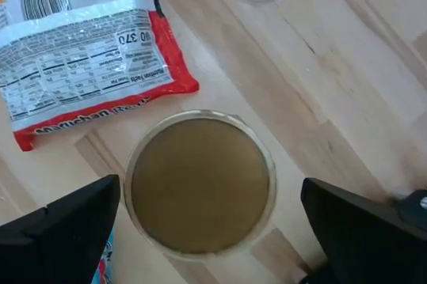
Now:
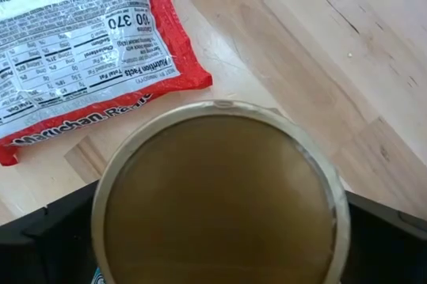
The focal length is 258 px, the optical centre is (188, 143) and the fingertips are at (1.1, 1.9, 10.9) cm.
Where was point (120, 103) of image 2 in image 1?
[125, 102]
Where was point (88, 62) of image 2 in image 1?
[102, 69]
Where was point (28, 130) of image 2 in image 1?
[48, 122]
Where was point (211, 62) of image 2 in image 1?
[198, 70]
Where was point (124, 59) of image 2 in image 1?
[130, 68]
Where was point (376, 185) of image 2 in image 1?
[323, 172]
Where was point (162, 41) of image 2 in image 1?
[159, 53]
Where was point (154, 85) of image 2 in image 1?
[153, 89]
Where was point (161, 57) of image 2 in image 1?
[158, 66]
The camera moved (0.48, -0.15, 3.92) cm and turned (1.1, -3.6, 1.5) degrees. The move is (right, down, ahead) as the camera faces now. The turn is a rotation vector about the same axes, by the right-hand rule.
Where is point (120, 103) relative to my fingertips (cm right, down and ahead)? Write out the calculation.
Same point in image 1: (125, 102)
Lens distortion: small
Without the rotation = (125, 102) rotated by (-1.1, 3.6, -1.5) degrees = (141, 109)
Shift in x = 141 - 120 = 21 px
Pixels from centre = 141 - 188 = -47 px
Depth = (focal length * move right - pixels from centre * move ahead) / shift = (258 * 0.48 - (-47) * 3.92) / 21 = (123.84 - (-184.24)) / 21 = 308.08 / 21 = 14.7 cm
Right of the camera = (x - centre x) * depth / focal length = (120 - 188) * 14.7 / 258 = -3.9 cm
Down from the camera = (y - centre y) * depth / focal length = (103 - 143) * 14.7 / 258 = -2.3 cm
From the fingertips = (right, down, depth) - fingertips = (-3.9, -2.3, 14.7) - (1.1, 1.9, 10.9) = (-5.0, -4.2, 3.8) cm
Between the fingers? no
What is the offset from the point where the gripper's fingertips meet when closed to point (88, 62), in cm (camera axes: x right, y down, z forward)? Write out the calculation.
Same point in image 1: (102, 69)
Lens distortion: small
Without the rotation = (102, 69) rotated by (-1.1, 3.6, -1.5) degrees = (118, 78)
Shift in x = 118 - 88 = 30 px
Pixels from centre = 118 - 188 = -70 px
Depth = (focal length * move right - pixels from centre * move ahead) / shift = (258 * 0.48 - (-70) * 3.92) / 30 = (123.84 - (-274.4)) / 30 = 398.24 / 30 = 13.3 cm
Right of the camera = (x - centre x) * depth / focal length = (88 - 188) * 13.3 / 258 = -5.2 cm
Down from the camera = (y - centre y) * depth / focal length = (62 - 143) * 13.3 / 258 = -4.2 cm
From the fingertips = (right, down, depth) - fingertips = (-5.2, -4.2, 13.3) - (1.1, 1.9, 10.9) = (-6.3, -6.1, 2.4) cm
Between the fingers? no
